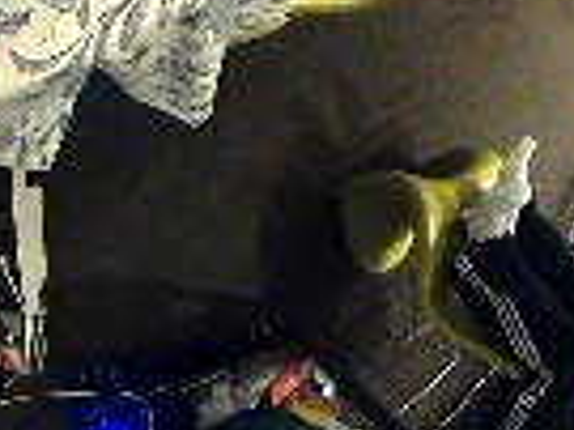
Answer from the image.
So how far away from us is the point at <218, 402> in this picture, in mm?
995
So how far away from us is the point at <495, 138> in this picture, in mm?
1989
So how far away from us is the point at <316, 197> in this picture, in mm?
1334
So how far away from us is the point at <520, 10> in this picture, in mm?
2024
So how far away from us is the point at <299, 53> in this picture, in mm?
1153
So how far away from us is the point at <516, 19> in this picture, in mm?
1986
